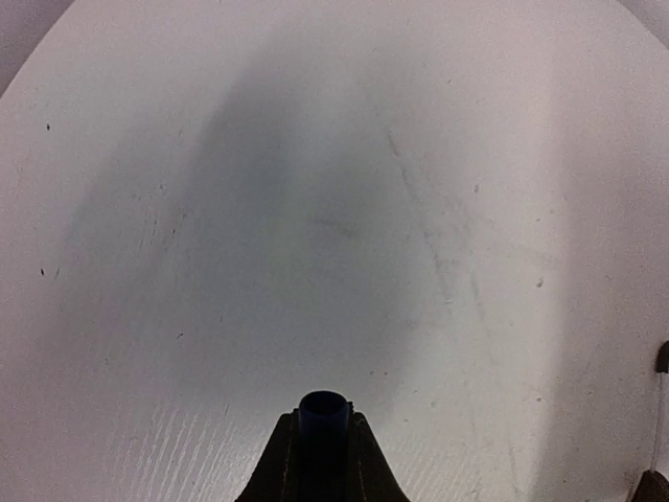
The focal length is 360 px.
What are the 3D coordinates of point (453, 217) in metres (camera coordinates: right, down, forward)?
(0.063, -0.014, 0.169)

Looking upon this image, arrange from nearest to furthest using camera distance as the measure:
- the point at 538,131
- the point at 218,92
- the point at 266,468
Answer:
the point at 266,468
the point at 218,92
the point at 538,131

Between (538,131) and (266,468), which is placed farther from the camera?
(538,131)

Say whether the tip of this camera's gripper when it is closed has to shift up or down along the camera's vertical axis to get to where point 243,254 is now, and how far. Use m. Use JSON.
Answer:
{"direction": "up", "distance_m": 0.047}

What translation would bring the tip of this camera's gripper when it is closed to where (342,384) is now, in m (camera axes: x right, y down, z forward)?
(0.007, 0.010, 0.056)

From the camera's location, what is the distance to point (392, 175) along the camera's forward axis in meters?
0.168

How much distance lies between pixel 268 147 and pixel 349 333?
0.306ft

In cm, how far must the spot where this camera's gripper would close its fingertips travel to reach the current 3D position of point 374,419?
6.6

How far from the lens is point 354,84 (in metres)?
0.174

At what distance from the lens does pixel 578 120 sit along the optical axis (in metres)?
0.193

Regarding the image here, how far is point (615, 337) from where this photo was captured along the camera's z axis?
172mm

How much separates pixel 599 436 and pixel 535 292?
0.119 meters

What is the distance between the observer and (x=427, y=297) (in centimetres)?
16.1

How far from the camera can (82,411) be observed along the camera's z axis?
5.19 inches

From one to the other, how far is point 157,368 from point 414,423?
12.1 centimetres

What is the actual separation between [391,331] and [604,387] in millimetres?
157

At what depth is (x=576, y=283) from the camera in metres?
0.173

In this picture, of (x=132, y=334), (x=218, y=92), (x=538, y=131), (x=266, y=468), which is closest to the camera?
(x=266, y=468)

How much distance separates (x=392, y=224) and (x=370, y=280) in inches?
1.12

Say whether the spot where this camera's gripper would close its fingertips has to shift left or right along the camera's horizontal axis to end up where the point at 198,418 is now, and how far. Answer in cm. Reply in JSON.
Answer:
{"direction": "left", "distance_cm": 5.7}

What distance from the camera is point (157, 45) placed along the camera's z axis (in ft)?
0.544

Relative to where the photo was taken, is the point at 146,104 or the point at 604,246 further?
the point at 604,246

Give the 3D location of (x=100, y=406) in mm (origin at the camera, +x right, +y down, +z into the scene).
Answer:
(-107, 77, 134)

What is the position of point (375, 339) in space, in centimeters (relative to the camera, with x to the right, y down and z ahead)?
(2.2, 4.2, 15.5)

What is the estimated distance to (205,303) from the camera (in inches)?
5.85

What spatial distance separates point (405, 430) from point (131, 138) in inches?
7.69

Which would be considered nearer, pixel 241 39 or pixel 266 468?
pixel 266 468
